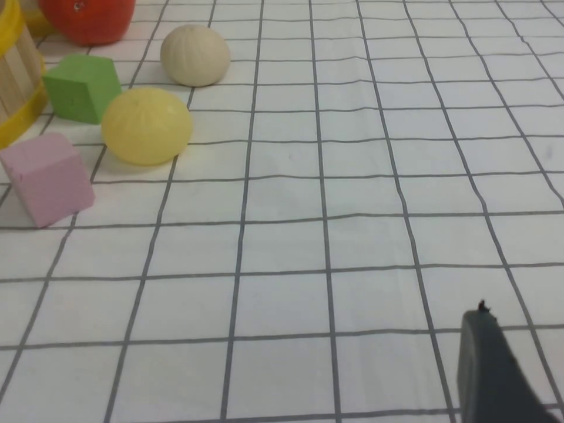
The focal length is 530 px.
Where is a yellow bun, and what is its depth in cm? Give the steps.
Position in the image: (147, 121)
Edges: (146, 87), (146, 165)
Size in pixels = 165 - 87 = 78 px
Real size ≈ 4.9 cm
Distance = focal length * real size / size in pixels = 530 * 4.9 / 78 = 33.3 cm
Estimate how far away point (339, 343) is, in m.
0.25
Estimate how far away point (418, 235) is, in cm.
30.1
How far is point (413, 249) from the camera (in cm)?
29.3
